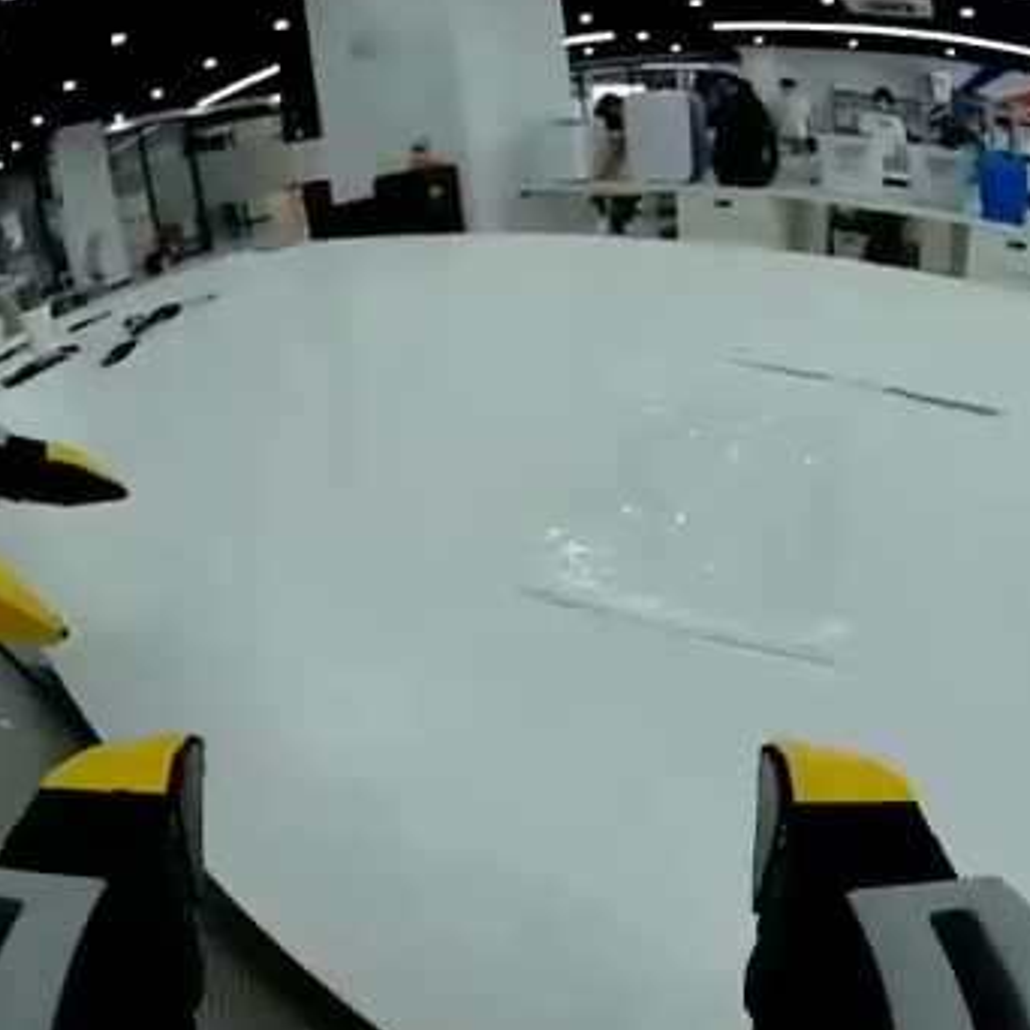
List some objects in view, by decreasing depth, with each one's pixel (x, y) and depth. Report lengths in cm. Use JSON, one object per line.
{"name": "white cabinet", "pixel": [546, 212], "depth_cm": 300.4}
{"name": "white cabinet", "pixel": [703, 215], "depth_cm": 230.6}

